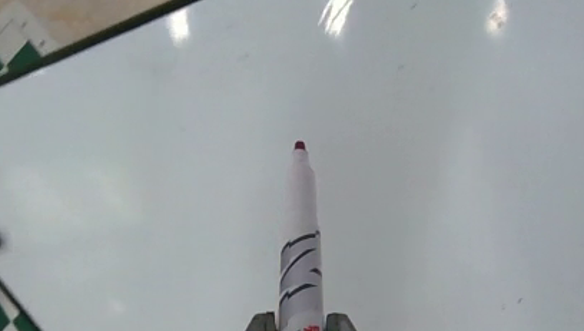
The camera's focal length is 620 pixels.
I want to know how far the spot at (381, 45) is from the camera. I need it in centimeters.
The depth is 29 cm.

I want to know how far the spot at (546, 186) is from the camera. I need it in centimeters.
The depth is 32 cm.

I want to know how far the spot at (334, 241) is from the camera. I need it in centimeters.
The depth is 35 cm.

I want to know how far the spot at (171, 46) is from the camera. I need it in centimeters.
The depth is 31 cm.

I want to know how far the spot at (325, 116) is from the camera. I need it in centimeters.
The depth is 31 cm.

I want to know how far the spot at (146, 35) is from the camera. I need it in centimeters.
The depth is 31 cm.

